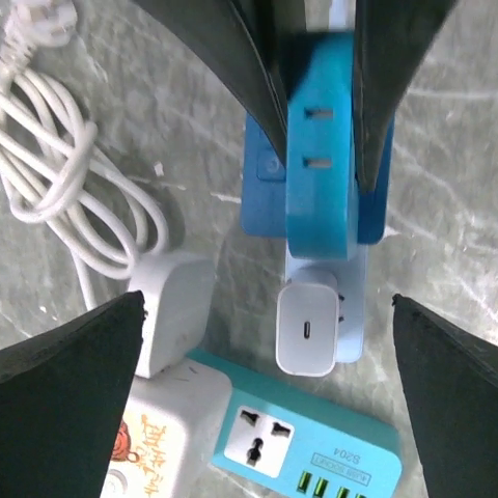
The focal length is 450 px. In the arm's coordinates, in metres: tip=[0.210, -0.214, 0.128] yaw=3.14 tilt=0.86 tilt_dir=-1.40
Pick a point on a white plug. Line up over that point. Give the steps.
White plug: at (172, 277)
Going straight down, the gripper lands at: (295, 285)
Gap right in the image ~ -0.055 m
Gap up in the image ~ 0.003 m
Image right, in the arm's axes = (cos(yaw), sin(yaw)) = (cos(3.14), sin(3.14)) = (-1.000, 0.002)
Image up, in the arm's axes = (-sin(yaw), cos(yaw)) = (-0.002, -1.000)
Move = gap right * image right + gap up * image up = -0.055 * (-1.000, 0.002) + 0.003 * (-0.002, -1.000) = (0.055, -0.003) m
Goal = tip + move = (0.210, -0.214) + (0.055, -0.003) = (0.265, -0.217) m
Length of the move = sqrt(0.055**2 + (-0.003)**2) = 0.055 m
Lined up before the move (within 0.02 m)? 0.055 >= 0.02, so no
